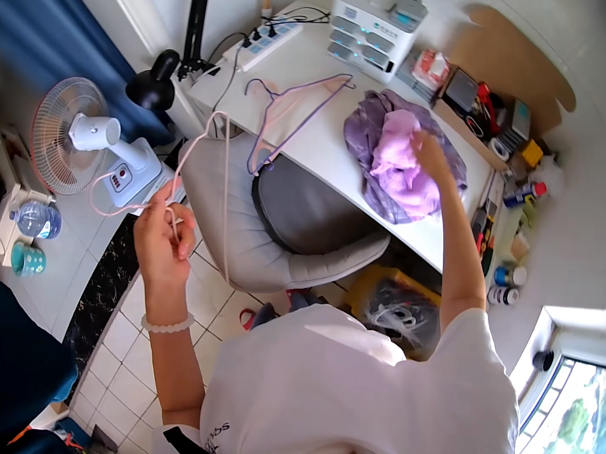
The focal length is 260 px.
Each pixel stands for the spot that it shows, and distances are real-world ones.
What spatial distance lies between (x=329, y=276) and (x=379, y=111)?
471 millimetres

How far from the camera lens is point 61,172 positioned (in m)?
0.549

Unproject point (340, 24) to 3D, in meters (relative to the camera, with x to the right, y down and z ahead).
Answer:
(0.113, -0.520, 0.527)

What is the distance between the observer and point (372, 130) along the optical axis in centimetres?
58.2

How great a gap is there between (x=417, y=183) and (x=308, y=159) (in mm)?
274

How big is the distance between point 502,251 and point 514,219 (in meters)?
0.110

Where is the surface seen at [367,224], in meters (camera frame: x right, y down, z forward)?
(0.240, -0.010, 0.965)

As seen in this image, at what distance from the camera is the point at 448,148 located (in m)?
0.642

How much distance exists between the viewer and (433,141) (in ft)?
1.425

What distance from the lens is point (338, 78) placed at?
665 millimetres

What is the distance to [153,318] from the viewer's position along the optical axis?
0.851 feet

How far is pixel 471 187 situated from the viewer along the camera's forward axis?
0.641 metres

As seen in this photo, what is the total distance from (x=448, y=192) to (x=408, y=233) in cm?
24.7

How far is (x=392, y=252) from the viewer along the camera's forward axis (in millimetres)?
1327

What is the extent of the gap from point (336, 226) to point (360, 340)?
58.2 cm

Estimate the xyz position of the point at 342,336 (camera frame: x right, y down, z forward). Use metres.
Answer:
(0.064, 0.170, 0.385)

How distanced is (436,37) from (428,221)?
0.606 m

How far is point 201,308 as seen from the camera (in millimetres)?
1332

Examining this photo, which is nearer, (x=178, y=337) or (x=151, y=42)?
(x=178, y=337)

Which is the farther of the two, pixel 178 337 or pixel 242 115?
pixel 242 115
